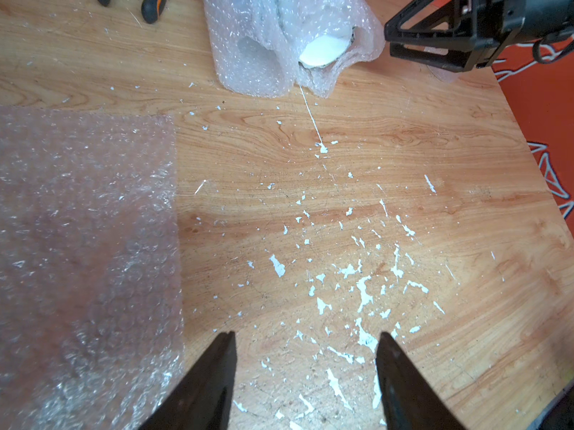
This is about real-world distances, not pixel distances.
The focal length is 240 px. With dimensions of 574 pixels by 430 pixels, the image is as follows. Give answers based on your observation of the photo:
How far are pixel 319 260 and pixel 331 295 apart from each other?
3.3cm

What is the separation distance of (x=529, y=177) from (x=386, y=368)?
600mm

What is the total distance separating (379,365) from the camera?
89 mm

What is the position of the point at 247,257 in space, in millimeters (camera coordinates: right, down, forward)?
(-33, 34, 215)

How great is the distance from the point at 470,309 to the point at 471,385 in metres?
0.078

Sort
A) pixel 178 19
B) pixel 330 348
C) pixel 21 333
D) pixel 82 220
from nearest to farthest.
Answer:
pixel 21 333, pixel 82 220, pixel 330 348, pixel 178 19

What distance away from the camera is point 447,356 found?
10.04 inches

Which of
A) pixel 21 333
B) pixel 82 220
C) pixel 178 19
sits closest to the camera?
pixel 21 333

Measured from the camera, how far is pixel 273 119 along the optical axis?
0.269 meters

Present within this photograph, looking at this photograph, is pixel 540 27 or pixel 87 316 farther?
pixel 540 27

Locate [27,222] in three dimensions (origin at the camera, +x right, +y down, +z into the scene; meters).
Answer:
(-0.171, 0.004, 0.175)

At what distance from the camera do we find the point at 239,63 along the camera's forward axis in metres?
0.234

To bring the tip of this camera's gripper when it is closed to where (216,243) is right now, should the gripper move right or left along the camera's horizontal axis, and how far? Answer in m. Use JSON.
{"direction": "left", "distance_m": 0.067}

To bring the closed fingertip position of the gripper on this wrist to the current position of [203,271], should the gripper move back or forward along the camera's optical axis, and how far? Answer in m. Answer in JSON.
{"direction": "forward", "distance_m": 0.104}

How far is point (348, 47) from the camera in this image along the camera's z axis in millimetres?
271

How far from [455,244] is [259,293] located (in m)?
0.275

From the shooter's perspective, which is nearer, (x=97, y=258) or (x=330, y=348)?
(x=97, y=258)

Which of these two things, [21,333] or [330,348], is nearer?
[21,333]

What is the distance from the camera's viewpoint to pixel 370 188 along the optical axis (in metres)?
0.289

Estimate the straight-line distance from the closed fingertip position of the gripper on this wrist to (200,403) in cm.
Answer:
4.1

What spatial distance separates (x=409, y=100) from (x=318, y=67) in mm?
184

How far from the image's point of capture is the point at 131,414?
0.163 metres

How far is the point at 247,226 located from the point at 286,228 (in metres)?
0.038

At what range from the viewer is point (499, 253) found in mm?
341

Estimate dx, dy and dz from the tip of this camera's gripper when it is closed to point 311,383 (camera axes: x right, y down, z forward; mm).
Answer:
(13, 83, 106)

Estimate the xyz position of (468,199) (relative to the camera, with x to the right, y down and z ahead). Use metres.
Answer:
(0.284, -0.022, 0.353)

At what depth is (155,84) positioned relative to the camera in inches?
9.21
